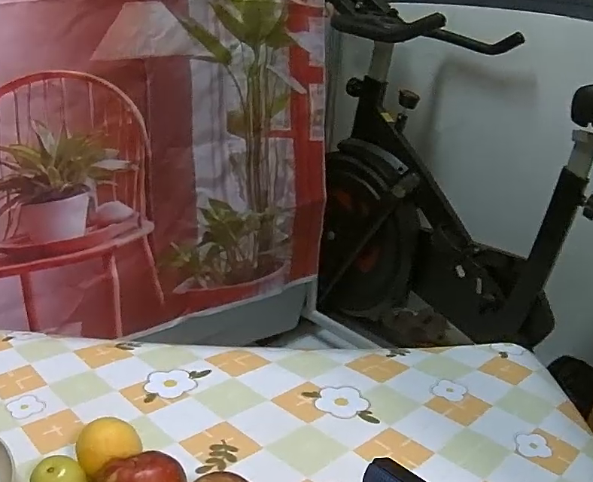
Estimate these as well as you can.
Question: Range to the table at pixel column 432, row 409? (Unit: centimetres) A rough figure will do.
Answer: 54 centimetres

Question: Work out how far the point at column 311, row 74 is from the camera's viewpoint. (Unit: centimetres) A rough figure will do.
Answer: 137 centimetres

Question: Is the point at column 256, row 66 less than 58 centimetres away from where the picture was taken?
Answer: no

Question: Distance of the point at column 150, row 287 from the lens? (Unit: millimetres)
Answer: 1210 millimetres

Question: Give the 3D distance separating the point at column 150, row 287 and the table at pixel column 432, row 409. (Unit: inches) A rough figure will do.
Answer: 32 inches

